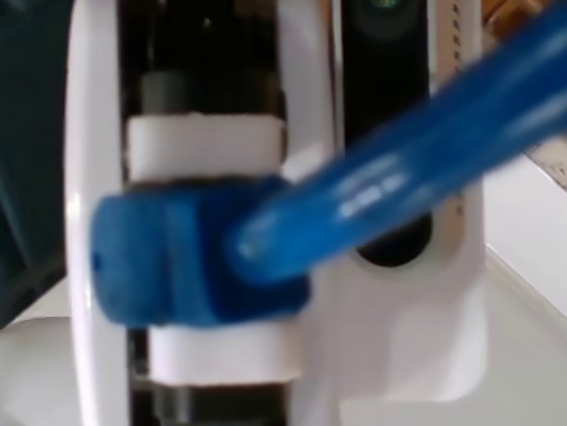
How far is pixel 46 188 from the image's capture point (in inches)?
104.28

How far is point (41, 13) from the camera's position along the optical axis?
87.89 inches

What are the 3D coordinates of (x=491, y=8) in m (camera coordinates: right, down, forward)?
(0.309, -0.305, 1.445)

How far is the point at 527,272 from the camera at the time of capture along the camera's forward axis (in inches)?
65.44

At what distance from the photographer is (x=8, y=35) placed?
7.265 feet

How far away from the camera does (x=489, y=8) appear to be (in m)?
1.438

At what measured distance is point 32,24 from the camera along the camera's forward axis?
87.95 inches

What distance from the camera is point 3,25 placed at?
221.0 cm

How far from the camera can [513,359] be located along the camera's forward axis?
1.642 metres

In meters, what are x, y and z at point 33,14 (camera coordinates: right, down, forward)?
(-0.581, -0.461, 2.219)

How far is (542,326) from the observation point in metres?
1.672

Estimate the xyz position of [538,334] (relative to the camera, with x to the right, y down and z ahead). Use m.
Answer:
(0.442, 0.212, 1.667)
